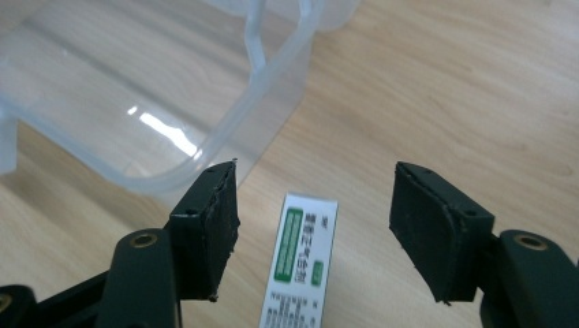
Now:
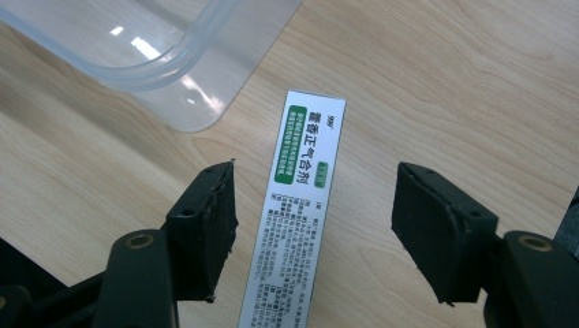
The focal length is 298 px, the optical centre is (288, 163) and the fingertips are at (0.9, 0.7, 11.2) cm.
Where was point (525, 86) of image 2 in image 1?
[505, 174]
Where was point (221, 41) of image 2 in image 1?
[234, 140]
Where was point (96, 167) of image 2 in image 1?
[103, 254]
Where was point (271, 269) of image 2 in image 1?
out of view
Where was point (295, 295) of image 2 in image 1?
out of view
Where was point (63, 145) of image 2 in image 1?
[75, 232]
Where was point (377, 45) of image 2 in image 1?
[368, 138]
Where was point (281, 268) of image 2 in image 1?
out of view
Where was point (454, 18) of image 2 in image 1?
[434, 114]
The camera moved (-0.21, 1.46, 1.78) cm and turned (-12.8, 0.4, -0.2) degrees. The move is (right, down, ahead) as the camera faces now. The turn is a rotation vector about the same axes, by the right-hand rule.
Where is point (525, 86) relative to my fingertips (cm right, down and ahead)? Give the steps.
Same point in image 1: (505, 174)
Lens distortion: small
Corrected for the turn = (505, 174) rotated by (12.8, -0.4, 0.2) degrees = (505, 108)
Parallax in y = 108 − 86 = 22 px
Pixels from centre = 108 − 163 = -55 px
Depth = (focal length × move down − pixels from centre × move ahead) / parallax = (298 × 1.46 − (-55) × 1.78) / 22 = (435.08 − (-97.9)) / 22 = 532.98 / 22 = 24.2 cm
Right of the camera ≈ 19.4 cm
Down from the camera ≈ -6.3 cm
Offset = (right, down, depth) − fingertips = (19.4, -6.3, 24.2) − (0.9, 0.7, 11.2) = (18.5, -7.0, 13.0) cm
Would the fingertips close on that exact spot? no
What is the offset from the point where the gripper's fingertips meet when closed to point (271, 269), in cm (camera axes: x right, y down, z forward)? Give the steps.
Same point in image 1: out of view, so can't triangulate
Depth by eye ≈ 11.9 cm
Right of the camera = (x − centre x) × depth / focal length = (271 − 288) × 11.9 / 298 = -0.7 cm
Down from the camera = (y − centre y) × depth / focal length = (269 − 163) × 11.9 / 298 = 4.2 cm
Offset = (right, down, depth) − fingertips = (-0.7, 4.2, 11.9) − (0.9, 0.7, 11.2) = (-1.6, 3.5, 0.7) cm
Would the fingertips close on that exact spot? no
